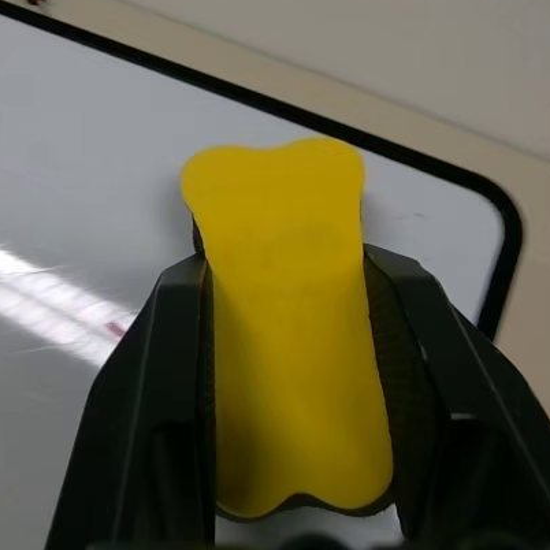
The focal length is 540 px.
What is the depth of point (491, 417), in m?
0.062
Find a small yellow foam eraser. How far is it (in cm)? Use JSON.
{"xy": [287, 319], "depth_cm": 9.1}
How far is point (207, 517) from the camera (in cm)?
6.8
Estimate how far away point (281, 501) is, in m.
0.081
